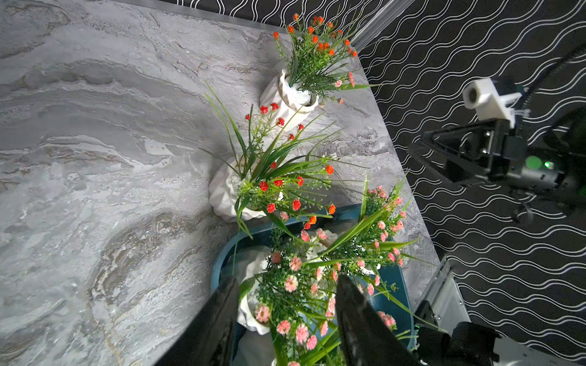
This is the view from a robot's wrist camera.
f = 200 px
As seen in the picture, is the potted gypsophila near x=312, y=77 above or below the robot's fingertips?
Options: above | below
above
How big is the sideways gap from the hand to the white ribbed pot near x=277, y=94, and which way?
Left: 1.9 centimetres.
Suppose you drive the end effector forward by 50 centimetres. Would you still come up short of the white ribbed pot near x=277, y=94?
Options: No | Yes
No
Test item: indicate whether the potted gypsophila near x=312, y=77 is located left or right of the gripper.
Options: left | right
right
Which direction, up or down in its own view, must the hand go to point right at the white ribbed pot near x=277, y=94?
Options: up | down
up
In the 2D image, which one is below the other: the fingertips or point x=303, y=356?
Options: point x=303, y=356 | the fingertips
point x=303, y=356
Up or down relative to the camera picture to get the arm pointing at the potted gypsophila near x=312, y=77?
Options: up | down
up
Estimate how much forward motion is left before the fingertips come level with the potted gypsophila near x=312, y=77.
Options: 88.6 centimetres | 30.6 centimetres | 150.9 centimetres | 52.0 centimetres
30.6 centimetres
